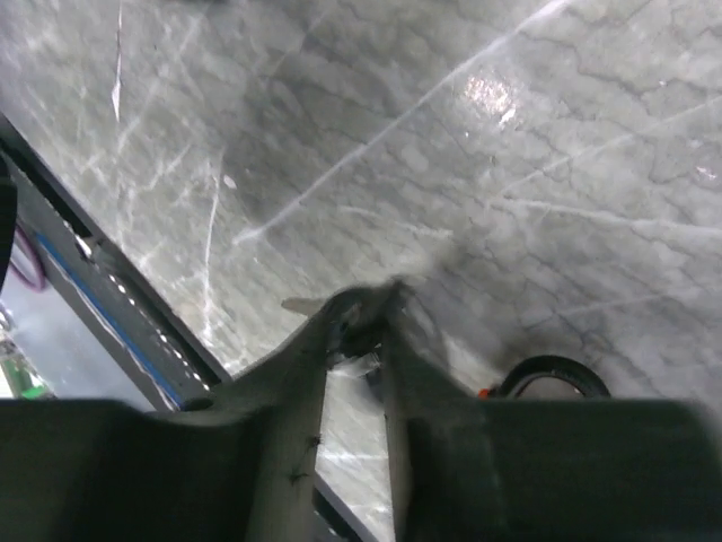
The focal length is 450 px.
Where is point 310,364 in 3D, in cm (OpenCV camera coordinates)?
(-1.5, 2.5, 11.7)

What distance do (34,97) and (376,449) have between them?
0.31 meters

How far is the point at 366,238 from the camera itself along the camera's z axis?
6.48 inches

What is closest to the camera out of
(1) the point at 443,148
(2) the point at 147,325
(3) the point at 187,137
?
(1) the point at 443,148

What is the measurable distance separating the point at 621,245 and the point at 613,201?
0.47 inches

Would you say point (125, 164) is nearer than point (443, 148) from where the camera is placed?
No

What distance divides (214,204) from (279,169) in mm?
54

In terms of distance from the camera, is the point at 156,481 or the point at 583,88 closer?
the point at 156,481

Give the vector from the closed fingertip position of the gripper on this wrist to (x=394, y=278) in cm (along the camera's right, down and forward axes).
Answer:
(1.5, -1.5, 1.6)

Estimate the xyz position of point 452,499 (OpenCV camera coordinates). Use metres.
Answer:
(0.009, 0.025, 0.047)

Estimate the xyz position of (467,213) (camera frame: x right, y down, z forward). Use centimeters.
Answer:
(3.0, -1.7, 13.6)

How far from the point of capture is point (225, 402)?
0.247ft

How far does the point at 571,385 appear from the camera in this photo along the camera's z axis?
0.426ft

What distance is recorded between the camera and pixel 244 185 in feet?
0.64

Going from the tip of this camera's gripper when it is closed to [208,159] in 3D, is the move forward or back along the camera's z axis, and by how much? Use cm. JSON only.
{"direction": "forward", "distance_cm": 5.3}

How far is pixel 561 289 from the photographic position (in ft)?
0.42

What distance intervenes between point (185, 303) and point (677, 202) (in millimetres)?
261

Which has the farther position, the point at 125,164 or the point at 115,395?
the point at 115,395

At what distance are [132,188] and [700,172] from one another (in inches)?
10.50

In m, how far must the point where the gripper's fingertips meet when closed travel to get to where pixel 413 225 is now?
0.04

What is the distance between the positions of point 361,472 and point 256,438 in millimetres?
193

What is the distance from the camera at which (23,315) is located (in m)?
0.59

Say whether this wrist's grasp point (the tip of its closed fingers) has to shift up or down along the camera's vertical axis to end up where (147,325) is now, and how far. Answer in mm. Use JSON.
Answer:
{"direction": "down", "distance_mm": 25}

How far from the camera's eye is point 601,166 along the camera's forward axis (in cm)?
10.8

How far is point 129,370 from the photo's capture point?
397mm

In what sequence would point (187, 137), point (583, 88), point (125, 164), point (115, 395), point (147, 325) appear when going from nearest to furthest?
point (583, 88)
point (187, 137)
point (125, 164)
point (147, 325)
point (115, 395)

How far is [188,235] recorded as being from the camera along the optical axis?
0.24m
